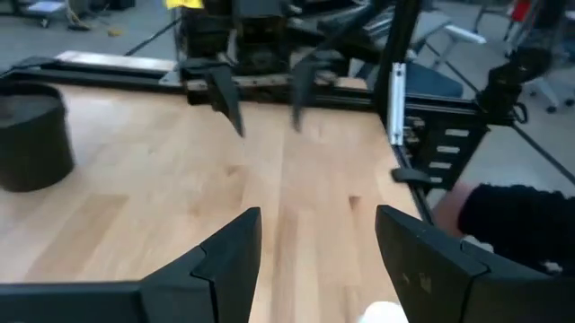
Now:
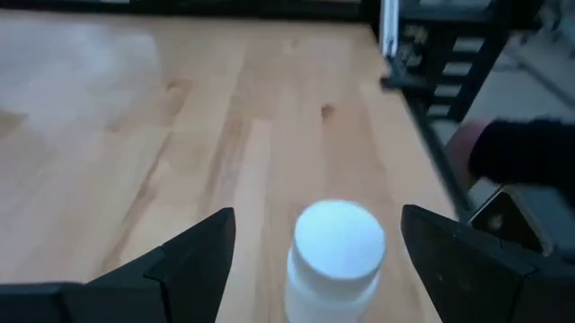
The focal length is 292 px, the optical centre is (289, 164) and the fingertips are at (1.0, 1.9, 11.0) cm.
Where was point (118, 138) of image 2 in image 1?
[199, 222]
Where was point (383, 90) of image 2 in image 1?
[393, 180]
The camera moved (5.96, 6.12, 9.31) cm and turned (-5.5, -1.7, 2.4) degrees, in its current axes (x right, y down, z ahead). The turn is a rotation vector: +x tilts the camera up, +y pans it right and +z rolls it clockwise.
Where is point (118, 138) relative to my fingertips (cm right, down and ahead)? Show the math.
Same point in image 1: (199, 222)
Lens distortion: small
With the camera's turn undone = (199, 222) rotated by (5.5, 1.7, -2.4) degrees = (212, 196)
Parallax in x = 212 - 118 = 94 px
Pixels from centre = 212 - 289 = -77 px
Depth = (focal length * move right - pixels from centre * move ahead) / parallax = (292 * 5.96 - (-77) * 9.31) / 94 = (1740.32 - (-716.87)) / 94 = 2457.19 / 94 = 26.1 cm
Right of the camera: about -15.5 cm
Down from the camera: about -2.4 cm
Offset = (right, down, depth) - fingertips = (-15.5, -2.4, 26.1) - (1.0, 1.9, 11.0) = (-16.5, -4.3, 15.1) cm
Would closing now pinch that exact spot? no
